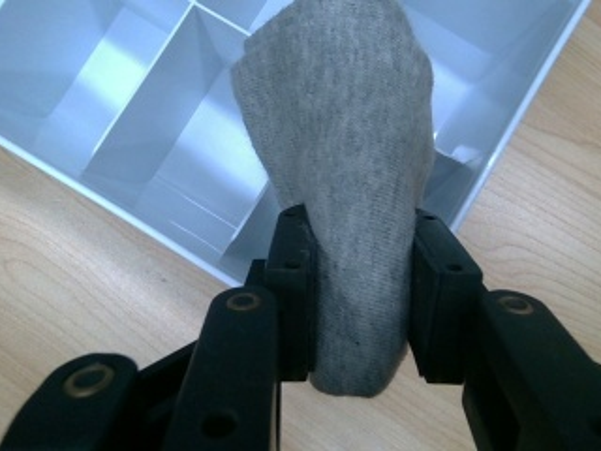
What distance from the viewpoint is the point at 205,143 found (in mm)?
210

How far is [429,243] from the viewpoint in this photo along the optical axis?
0.083 metres

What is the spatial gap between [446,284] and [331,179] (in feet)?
0.100

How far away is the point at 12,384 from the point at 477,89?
277 mm

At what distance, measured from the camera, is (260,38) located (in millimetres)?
93

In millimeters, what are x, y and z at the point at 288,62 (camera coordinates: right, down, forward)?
(-3, -35, 88)

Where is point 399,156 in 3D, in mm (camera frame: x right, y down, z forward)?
(20, -14, 82)

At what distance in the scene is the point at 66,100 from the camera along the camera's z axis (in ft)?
0.699

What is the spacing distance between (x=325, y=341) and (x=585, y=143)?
200mm

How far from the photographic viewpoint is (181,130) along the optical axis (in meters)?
0.209

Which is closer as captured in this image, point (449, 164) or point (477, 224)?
point (449, 164)

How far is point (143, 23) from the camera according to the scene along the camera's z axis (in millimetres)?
214

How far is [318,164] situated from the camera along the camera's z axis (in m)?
0.086

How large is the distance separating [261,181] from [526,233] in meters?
0.139

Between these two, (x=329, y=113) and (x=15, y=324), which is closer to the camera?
(x=329, y=113)

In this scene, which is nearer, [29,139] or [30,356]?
[29,139]

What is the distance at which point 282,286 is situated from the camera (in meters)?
0.074

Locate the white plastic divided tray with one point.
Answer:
(47,139)

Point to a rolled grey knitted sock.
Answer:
(348,170)
